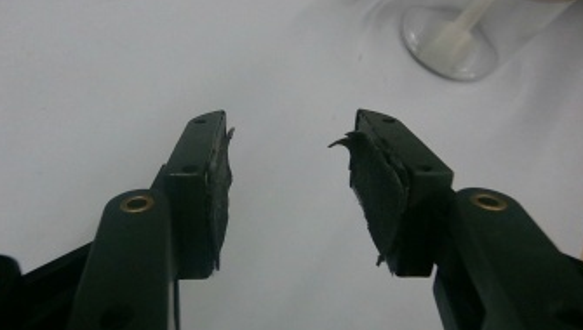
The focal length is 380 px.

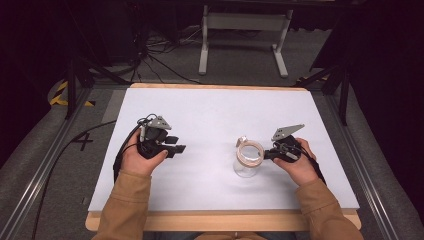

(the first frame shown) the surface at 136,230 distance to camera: 66 millimetres
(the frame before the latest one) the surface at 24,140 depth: 198 millimetres
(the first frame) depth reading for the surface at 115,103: 217 millimetres
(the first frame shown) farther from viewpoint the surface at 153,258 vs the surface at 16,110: The surface at 16,110
